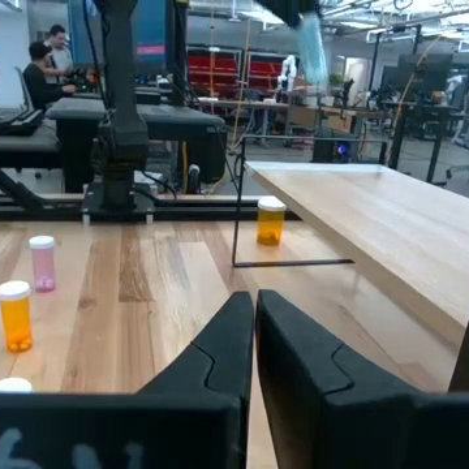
**To grab the white cap seen at (14, 291), should the gripper head right or left in the camera's view?
A. right
B. left**
B

**Which side of the image has the white cap seen at (14, 291) in it, right or left?
A. right
B. left**
B

